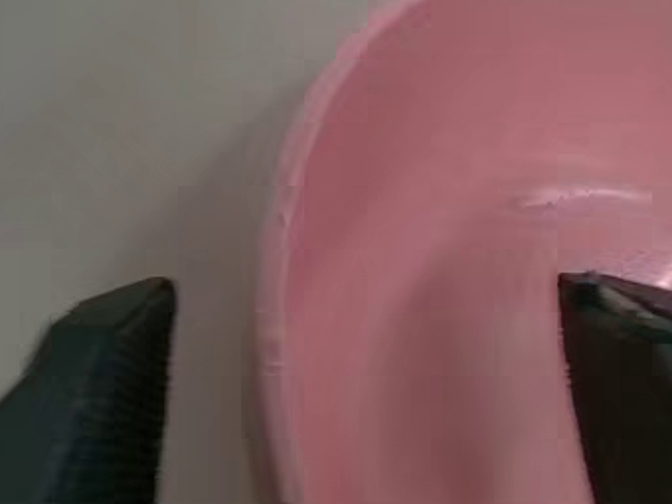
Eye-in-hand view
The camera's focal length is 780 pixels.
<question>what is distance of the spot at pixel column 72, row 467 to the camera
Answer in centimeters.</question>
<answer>6.2 cm</answer>
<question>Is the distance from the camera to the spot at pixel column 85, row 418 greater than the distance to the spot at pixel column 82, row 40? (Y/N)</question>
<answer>N</answer>
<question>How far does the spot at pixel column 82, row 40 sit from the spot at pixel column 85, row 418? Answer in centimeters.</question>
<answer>10.4 cm</answer>
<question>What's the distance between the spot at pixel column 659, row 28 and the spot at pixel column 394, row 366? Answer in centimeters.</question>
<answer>8.3 cm</answer>
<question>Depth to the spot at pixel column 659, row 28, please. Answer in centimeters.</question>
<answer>15.1 cm</answer>
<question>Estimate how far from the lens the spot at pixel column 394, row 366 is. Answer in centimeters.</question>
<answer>13.6 cm</answer>
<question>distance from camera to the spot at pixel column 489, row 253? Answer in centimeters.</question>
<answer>15.0 cm</answer>
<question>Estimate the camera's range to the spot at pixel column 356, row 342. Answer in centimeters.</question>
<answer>13.4 cm</answer>
